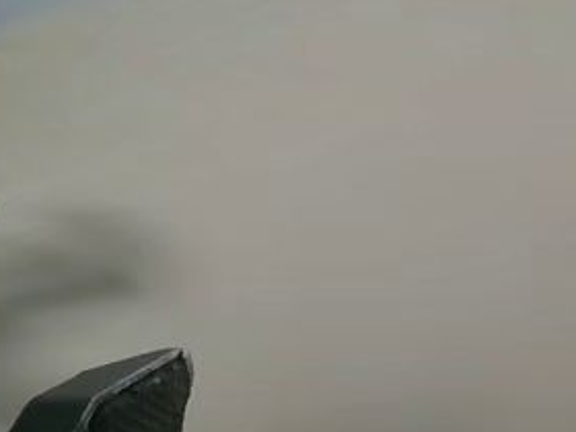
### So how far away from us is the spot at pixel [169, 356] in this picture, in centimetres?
9.8

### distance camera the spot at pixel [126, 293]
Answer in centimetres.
29.2

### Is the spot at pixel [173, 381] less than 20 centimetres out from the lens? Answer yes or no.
yes

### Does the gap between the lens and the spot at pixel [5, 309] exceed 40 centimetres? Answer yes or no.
no

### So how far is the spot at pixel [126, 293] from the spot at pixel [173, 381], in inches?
7.8

